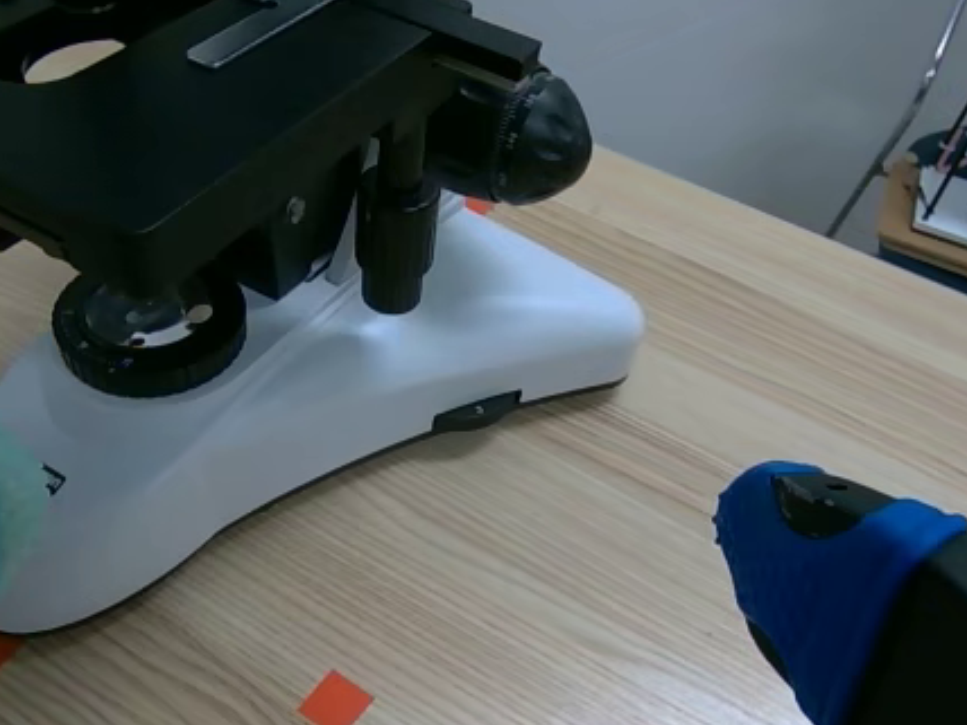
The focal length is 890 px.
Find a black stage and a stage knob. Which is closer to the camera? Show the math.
Black stage: pixel (93, 114), depth ≈ 19.9 cm
Stage knob: pixel (398, 220), depth ≈ 28.1 cm
Compare the depths: 19.9 < 28.1
Closer: black stage
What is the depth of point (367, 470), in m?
0.38
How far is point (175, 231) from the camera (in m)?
0.18
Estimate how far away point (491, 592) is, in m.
0.34
